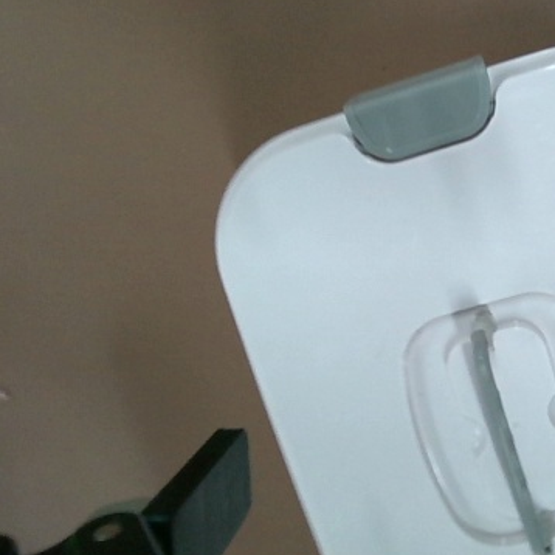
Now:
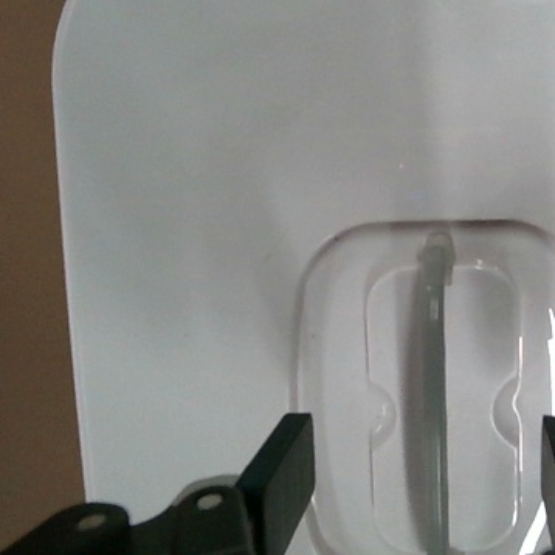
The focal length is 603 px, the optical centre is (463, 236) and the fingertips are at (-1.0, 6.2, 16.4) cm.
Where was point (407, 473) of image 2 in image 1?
[502, 468]
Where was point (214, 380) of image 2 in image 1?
[367, 436]
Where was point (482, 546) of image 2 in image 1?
out of view
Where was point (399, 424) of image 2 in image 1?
[488, 438]
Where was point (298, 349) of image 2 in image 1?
[413, 405]
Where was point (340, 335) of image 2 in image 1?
[437, 391]
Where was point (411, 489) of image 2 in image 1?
[506, 478]
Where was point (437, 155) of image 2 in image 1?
[467, 265]
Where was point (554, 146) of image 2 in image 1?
[540, 239]
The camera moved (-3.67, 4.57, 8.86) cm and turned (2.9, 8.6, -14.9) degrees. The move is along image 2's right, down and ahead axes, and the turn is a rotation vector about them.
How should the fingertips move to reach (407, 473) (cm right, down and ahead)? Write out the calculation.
Match in image 1: (502, 468)
Lens distortion: small
With the camera's turn undone = (502, 468) rotated by (-2.9, -8.6, 14.9) degrees = (345, 496)
Shift in x = 345 - 407 = -62 px
Pixels from centre = 345 - 463 = -118 px
Depth = (focal length * move right - pixels from centre * move ahead) / shift = (603 * (-3.67) - (-118) * 8.86) / (-62) = (-2213.01 - (-1045.48)) / (-62) = -1167.53 / (-62) = 18.8 cm
Right of the camera = (x - centre x) * depth / focal length = (407 - 463) * 18.8 / 603 = -1.7 cm
Down from the camera = (y - centre y) * depth / focal length = (473 - 236) * 18.8 / 603 = 7.4 cm
Offset = (right, down, depth) - fingertips = (-1.7, 7.4, 18.8) - (-1.0, 6.2, 16.4) = (-0.7, 1.2, 2.4) cm
Between the fingers? no
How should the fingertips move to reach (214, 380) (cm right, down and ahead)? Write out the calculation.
Match in image 1: (367, 436)
Lens distortion: small
With the camera's turn undone = (367, 436) rotated by (-2.9, -8.6, 14.9) degrees = (213, 434)
Shift in y = 434 - 380 = 54 px
Pixels from centre = 434 - 236 = 198 px
Depth = (focal length * move down - pixels from centre * move ahead) / shift = (603 * 4.57 - 198 * 8.86) / 54 = (2755.71 - 1754.28) / 54 = 1001.43 / 54 = 18.5 cm
Right of the camera = (x - centre x) * depth / focal length = (214 - 463) * 18.5 / 603 = -7.6 cm
Down from the camera = (y - centre y) * depth / focal length = (380 - 236) * 18.5 / 603 = 4.4 cm
Offset = (right, down, depth) - fingertips = (-7.6, 4.4, 18.5) - (-1.0, 6.2, 16.4) = (-6.6, -1.8, 2.1) cm
Between the fingers? no
